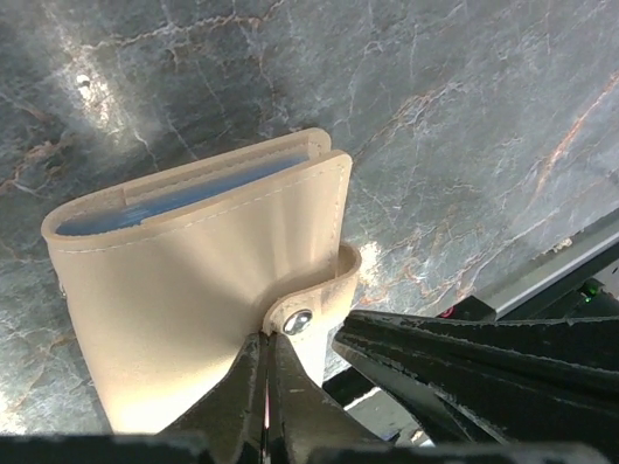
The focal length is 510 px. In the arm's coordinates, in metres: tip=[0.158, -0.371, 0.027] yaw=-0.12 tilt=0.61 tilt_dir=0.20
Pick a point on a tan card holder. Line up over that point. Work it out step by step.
Tan card holder: pixel (199, 256)
Going straight down, the gripper lands at: (233, 307)
Offset right in the picture ≈ -0.018 m
Offset up in the picture ≈ 0.039 m
Picture right, in the arm's axes = (cos(yaw), sin(yaw)) = (cos(-0.12), sin(-0.12)) = (0.993, -0.120)
Picture up, in the arm's axes = (-sin(yaw), cos(yaw)) = (0.120, 0.993)
Move = offset right × picture right + offset up × picture up = -0.018 × (0.993, -0.120) + 0.039 × (0.120, 0.993) = (-0.013, 0.041) m
Goal = tip + move = (0.158, -0.371) + (-0.013, 0.041) = (0.145, -0.330) m
Distance to move = √((-0.013)² + 0.041²) = 0.043 m
Lined up before moving (within 0.02 m)? 0.043 ≥ 0.02, so no
